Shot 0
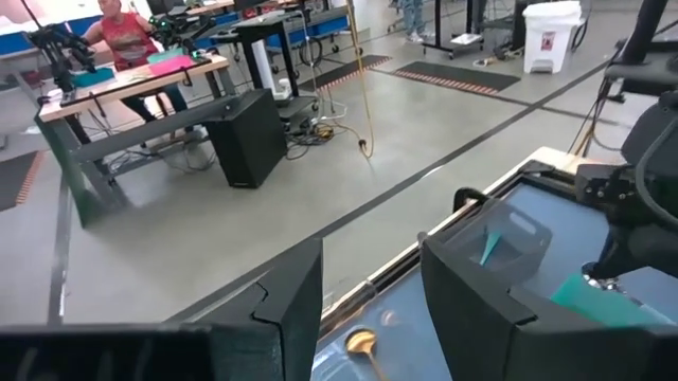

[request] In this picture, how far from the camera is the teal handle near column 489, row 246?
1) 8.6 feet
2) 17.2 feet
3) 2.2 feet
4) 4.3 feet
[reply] 3
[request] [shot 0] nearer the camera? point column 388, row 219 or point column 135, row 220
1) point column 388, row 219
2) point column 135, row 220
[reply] 1
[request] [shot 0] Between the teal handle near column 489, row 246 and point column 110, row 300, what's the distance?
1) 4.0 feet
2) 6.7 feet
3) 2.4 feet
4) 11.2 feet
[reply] 2
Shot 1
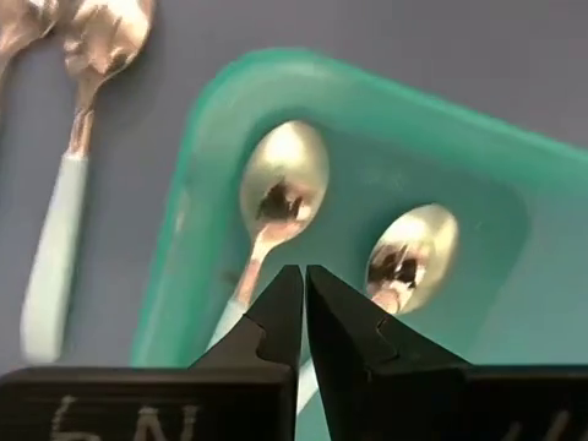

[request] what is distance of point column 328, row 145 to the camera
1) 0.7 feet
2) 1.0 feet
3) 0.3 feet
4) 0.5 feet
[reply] 4
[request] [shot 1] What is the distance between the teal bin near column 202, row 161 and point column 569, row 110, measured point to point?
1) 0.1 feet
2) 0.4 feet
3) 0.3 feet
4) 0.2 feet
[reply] 2
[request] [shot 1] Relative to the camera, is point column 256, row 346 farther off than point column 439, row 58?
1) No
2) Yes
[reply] 1
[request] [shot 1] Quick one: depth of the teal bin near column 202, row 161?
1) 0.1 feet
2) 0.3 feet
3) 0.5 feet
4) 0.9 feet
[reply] 3
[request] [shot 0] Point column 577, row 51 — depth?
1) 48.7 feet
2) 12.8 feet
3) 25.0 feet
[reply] 2
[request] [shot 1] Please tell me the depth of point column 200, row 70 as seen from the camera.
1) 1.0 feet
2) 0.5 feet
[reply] 2
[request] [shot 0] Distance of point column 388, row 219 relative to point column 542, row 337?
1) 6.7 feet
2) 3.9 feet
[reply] 1
